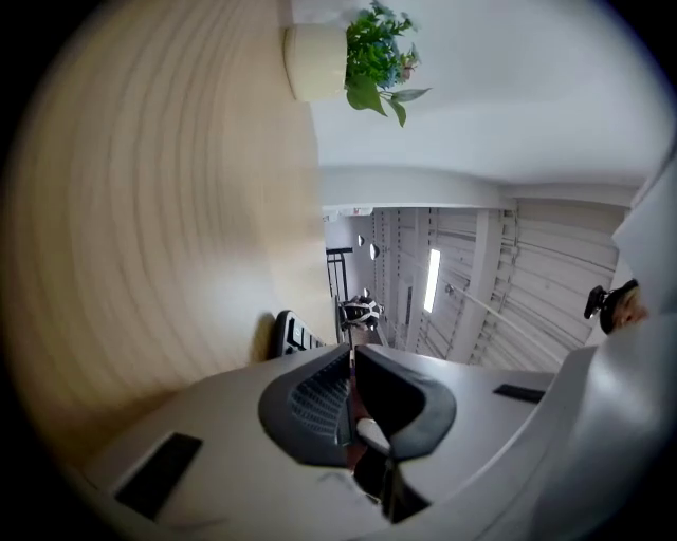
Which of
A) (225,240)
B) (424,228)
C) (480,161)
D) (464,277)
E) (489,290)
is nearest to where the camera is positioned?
(225,240)

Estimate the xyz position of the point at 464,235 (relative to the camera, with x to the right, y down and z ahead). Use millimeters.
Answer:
(1890, -501, 2282)

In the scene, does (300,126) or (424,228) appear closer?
(300,126)

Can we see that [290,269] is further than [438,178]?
No

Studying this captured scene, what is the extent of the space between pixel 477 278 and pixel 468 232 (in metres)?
0.827

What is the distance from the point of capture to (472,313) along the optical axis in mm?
1978

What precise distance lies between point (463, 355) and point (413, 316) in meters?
1.498

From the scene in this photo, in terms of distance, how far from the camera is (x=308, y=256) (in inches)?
11.16

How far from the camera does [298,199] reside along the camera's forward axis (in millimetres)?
228

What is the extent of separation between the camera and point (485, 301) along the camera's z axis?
188.9 cm

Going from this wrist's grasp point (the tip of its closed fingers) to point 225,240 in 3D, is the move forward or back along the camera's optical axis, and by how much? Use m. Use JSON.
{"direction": "back", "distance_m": 0.047}

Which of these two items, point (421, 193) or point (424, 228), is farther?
point (424, 228)

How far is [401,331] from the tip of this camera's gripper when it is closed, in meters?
4.492

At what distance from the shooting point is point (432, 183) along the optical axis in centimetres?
114.1

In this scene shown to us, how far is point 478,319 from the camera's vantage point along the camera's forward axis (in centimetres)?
198.6

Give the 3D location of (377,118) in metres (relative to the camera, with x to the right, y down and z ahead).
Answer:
(0.092, -0.508, 0.431)

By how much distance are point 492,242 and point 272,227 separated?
7.941 ft

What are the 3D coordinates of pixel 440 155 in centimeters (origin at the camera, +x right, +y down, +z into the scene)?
(52.7, -64.3, 75.0)

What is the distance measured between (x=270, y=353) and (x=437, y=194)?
1.493 m

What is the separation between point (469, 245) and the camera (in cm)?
222.3

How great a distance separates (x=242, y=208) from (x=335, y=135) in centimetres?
67.6

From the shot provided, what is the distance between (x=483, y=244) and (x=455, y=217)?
970 mm

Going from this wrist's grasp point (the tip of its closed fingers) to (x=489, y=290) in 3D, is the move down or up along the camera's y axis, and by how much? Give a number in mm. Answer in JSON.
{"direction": "down", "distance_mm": 301}

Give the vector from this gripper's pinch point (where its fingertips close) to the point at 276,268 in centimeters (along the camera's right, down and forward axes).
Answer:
(-7.1, -5.0, 1.9)

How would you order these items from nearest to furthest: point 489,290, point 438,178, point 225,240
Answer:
point 225,240, point 438,178, point 489,290

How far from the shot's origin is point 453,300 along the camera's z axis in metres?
2.612

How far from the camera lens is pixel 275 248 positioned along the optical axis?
0.424 feet
